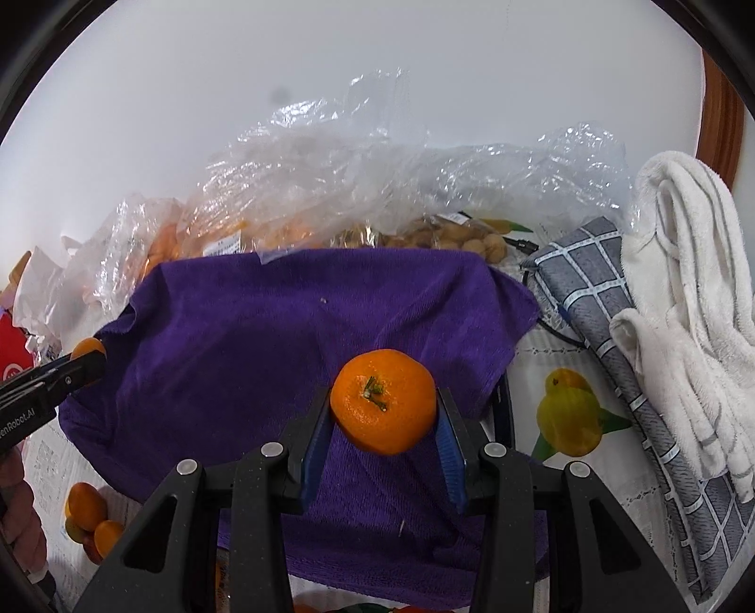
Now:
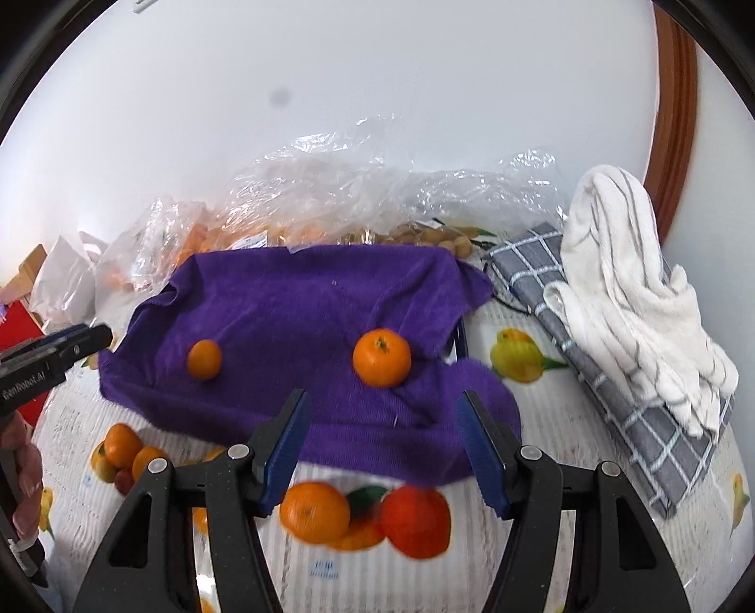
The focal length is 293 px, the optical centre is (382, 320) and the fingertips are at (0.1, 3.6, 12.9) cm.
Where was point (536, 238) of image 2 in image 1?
[592, 240]
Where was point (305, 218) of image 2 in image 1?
[287, 212]
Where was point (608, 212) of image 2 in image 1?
[691, 217]
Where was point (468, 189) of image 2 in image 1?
[509, 170]
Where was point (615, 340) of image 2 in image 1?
[694, 398]
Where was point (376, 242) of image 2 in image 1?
[380, 243]
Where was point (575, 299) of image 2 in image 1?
[651, 337]
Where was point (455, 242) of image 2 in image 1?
[485, 241]
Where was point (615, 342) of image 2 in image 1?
[694, 401]
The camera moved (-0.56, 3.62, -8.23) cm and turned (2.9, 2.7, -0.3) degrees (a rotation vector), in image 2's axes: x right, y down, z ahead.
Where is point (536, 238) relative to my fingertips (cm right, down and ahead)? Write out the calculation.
Same point in image 1: (592, 240)
Lens distortion: too large to triangulate
Depth ≈ 28.6 cm
Right of the camera ≈ 17.2 cm
Down from the camera ≈ -9.2 cm
Offset = (right, down, depth) - fingertips = (17.2, -9.2, 28.6) - (0.1, 3.6, 12.9) = (17.1, -12.8, 15.7) cm
Between the fingers? no
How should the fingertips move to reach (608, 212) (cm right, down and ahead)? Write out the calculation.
Same point in image 1: (691, 217)
Lens distortion: too large to triangulate
Depth ≈ 19.1 cm
Right of the camera ≈ 20.2 cm
Down from the camera ≈ -9.7 cm
Offset = (right, down, depth) - fingertips = (20.2, -9.7, 19.1) - (0.1, 3.6, 12.9) = (20.1, -13.3, 6.2) cm
Between the fingers? no
